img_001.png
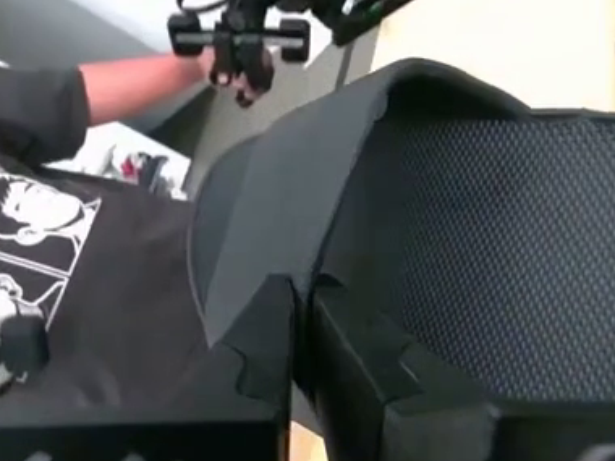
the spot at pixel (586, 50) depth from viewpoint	302 millimetres
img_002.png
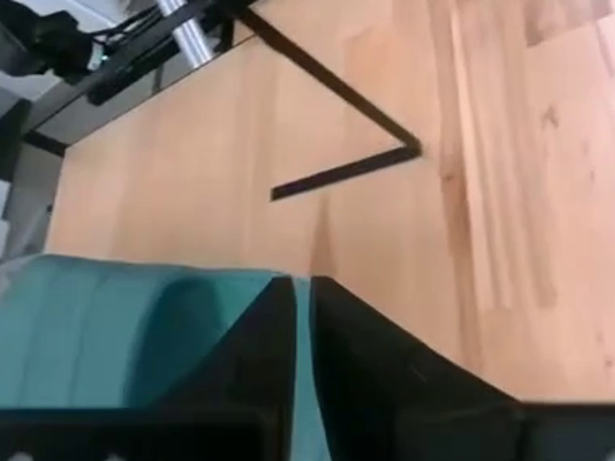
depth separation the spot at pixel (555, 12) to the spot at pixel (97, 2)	2531 millimetres
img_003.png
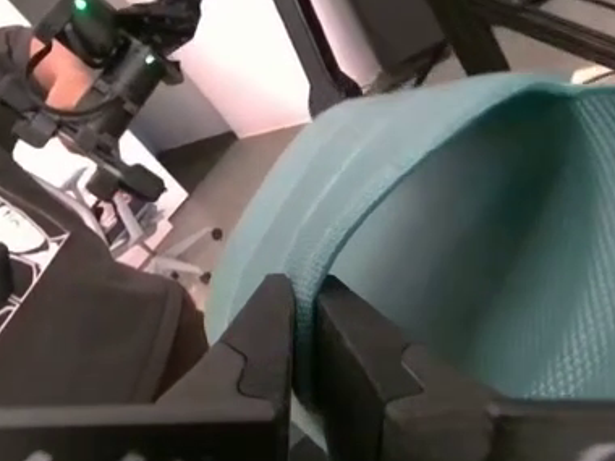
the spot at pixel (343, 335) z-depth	78 millimetres
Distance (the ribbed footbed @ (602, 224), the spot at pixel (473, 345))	48 millimetres
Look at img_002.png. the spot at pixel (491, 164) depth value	317 millimetres
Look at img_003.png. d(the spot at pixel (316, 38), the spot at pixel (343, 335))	705 millimetres
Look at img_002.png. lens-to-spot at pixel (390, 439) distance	62 millimetres
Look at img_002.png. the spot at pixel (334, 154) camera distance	401 millimetres
